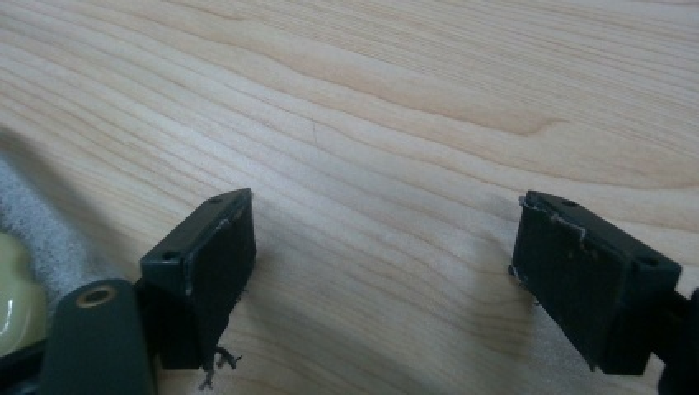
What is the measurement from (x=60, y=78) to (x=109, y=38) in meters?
0.026

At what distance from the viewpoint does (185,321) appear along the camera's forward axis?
6.3 centimetres

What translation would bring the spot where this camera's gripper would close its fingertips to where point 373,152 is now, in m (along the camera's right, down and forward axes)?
(0.000, -0.022, 0.010)

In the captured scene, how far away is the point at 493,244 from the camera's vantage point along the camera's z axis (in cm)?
10.7

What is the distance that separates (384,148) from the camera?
4.85 inches

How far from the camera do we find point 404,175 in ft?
0.387

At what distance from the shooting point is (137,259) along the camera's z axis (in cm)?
10.4

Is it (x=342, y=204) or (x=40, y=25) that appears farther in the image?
(x=40, y=25)

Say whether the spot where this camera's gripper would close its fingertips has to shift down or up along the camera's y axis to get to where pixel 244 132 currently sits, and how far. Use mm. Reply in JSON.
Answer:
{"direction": "up", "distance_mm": 29}

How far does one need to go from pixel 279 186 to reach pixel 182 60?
0.075 meters

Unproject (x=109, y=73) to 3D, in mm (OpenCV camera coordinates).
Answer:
(-95, -49, 141)

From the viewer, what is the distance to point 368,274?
102mm

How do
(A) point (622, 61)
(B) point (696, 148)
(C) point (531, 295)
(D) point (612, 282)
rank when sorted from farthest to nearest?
1. (A) point (622, 61)
2. (B) point (696, 148)
3. (C) point (531, 295)
4. (D) point (612, 282)

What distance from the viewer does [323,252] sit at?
0.105m

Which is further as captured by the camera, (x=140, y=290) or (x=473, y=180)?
(x=473, y=180)

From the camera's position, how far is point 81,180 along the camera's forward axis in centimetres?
11.7

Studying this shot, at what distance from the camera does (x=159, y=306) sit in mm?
62

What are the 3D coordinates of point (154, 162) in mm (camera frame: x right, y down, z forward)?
(-66, -12, 121)

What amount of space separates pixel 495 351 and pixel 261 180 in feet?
0.277

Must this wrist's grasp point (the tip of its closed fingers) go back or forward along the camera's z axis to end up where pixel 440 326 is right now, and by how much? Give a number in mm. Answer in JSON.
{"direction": "back", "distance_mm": 17}

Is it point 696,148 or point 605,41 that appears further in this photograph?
point 605,41

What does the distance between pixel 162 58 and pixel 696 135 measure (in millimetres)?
203

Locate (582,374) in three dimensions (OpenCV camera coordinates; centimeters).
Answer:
(5.9, 4.5, 9.0)

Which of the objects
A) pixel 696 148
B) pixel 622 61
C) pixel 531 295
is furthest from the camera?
pixel 622 61

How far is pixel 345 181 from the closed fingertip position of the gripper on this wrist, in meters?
0.016
